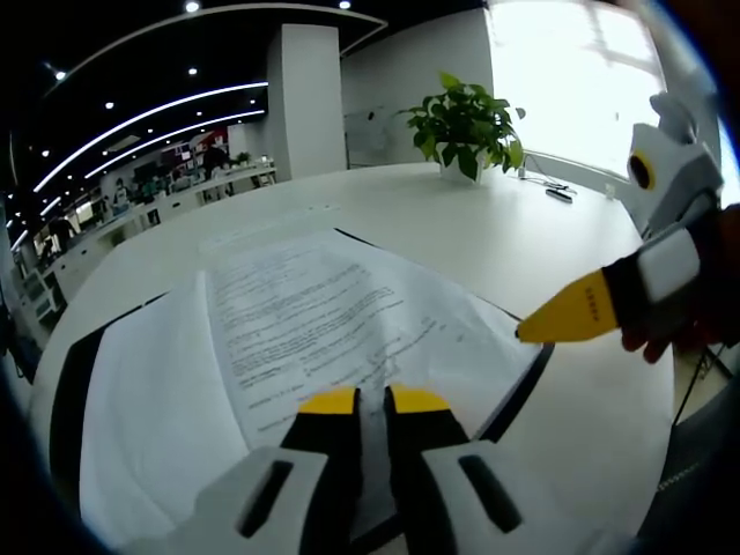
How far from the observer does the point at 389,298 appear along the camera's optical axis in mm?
187

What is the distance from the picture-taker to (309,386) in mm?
122

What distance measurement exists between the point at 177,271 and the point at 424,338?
0.36 metres

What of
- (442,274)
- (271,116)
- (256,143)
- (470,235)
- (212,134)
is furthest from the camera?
(256,143)

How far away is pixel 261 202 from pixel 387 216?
406 mm

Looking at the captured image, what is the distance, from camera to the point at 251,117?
16.312 ft

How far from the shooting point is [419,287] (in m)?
0.20

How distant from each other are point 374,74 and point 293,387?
12.432 feet

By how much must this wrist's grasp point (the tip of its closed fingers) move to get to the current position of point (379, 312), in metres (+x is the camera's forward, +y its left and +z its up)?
(0.057, -0.002, 0.033)

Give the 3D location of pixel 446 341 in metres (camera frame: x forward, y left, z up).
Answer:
(0.143, -0.046, -0.040)

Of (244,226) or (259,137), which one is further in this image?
(259,137)

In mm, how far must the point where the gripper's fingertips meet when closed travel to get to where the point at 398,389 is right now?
14

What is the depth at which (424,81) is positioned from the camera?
2089 mm

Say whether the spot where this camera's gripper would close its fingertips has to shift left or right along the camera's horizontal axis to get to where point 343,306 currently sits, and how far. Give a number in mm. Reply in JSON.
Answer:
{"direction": "left", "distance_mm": 25}

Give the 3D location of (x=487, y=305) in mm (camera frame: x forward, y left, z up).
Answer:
(166, -85, -21)

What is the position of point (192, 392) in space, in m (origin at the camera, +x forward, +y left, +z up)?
(0.112, 0.116, -0.074)

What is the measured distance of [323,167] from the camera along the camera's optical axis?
8.731 feet

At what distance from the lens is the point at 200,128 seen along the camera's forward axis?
4267mm

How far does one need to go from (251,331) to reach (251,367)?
3.5 cm

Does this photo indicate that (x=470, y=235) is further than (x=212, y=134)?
No

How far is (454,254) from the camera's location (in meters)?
0.27

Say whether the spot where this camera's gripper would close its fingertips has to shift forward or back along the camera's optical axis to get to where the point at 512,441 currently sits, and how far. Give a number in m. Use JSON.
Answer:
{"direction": "back", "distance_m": 0.025}

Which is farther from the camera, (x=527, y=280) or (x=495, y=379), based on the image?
(x=527, y=280)

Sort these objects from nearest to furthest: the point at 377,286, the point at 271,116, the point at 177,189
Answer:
the point at 377,286 → the point at 271,116 → the point at 177,189

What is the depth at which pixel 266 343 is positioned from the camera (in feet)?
0.49

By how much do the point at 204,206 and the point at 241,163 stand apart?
187.10 inches

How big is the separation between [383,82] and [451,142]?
294.0 centimetres
